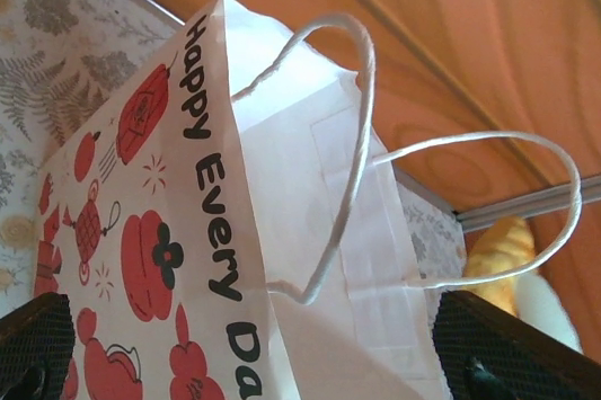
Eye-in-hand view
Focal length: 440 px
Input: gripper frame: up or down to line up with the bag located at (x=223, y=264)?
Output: It's down.
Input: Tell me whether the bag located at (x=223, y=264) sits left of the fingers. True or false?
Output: true
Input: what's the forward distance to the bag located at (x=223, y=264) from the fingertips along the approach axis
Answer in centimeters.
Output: About 7.4 centimeters along the axis.
